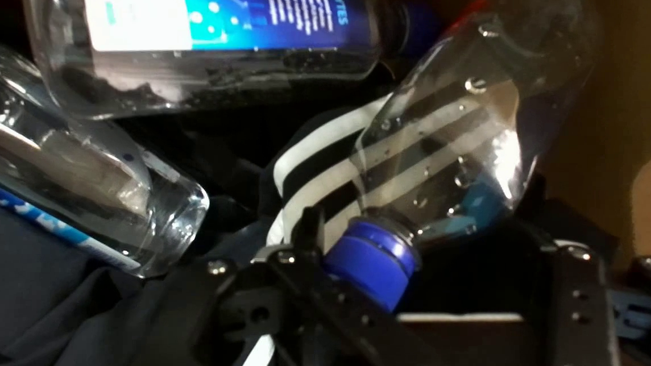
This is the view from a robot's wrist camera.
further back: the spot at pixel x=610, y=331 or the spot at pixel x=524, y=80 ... The spot at pixel x=524, y=80.
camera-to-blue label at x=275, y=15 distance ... 158 mm.
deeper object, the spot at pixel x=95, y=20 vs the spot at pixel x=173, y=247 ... The spot at pixel x=173, y=247.
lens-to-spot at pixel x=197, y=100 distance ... 172 mm.
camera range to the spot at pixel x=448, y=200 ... 146 mm.
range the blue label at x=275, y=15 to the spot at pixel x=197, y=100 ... 47 mm.
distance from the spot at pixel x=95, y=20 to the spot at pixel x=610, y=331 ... 162 mm.
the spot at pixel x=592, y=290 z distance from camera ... 97 mm.
